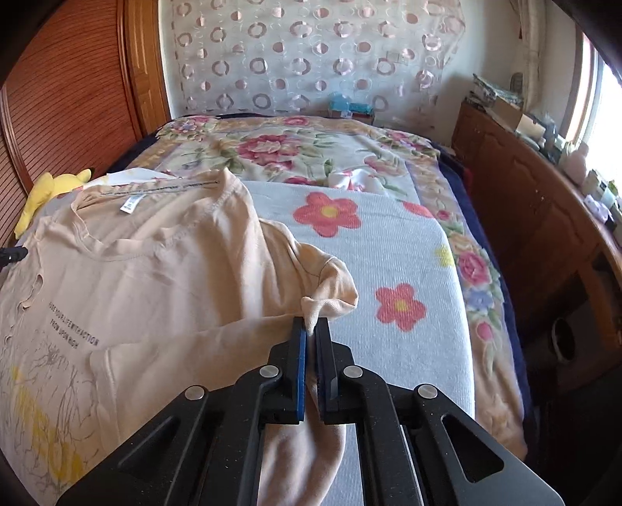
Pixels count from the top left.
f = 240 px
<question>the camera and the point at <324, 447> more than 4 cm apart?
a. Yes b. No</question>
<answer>a</answer>
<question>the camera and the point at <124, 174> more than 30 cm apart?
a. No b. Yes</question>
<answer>b</answer>
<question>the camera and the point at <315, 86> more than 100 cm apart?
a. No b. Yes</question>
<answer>b</answer>
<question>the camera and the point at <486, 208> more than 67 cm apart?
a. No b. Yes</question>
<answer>b</answer>
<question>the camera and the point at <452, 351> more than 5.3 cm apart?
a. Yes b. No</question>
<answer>a</answer>
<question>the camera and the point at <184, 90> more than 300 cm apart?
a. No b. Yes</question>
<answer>a</answer>
